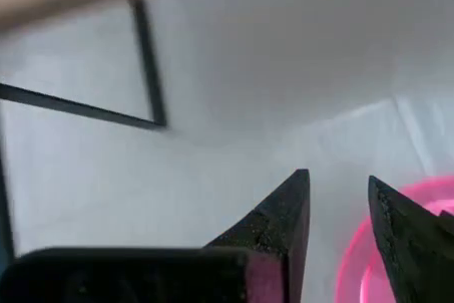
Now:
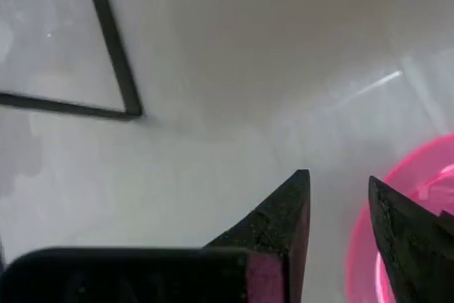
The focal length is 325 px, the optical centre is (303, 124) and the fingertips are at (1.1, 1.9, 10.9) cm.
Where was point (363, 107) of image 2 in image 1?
[360, 135]
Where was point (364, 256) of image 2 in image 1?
[354, 265]
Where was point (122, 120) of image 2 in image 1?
[148, 129]
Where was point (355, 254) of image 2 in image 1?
[346, 261]
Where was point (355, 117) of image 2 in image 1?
[352, 143]
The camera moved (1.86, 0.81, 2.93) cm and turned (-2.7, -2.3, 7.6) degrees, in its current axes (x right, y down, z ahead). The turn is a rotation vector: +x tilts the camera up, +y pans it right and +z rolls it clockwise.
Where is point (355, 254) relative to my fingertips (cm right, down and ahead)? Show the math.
In image 1: (346, 261)
Lens distortion: too large to triangulate
Depth by eye ≈ 18.1 cm
Right of the camera = (x − centre x) × depth / focal length = (355 − 303) × 18.1 / 325 = 2.9 cm
Down from the camera = (y − centre y) × depth / focal length = (254 − 124) × 18.1 / 325 = 7.2 cm
From the fingertips = (right, down, depth) − fingertips = (2.9, 7.2, 18.1) − (1.1, 1.9, 10.9) = (1.8, 5.3, 7.2) cm
Between the fingers? no
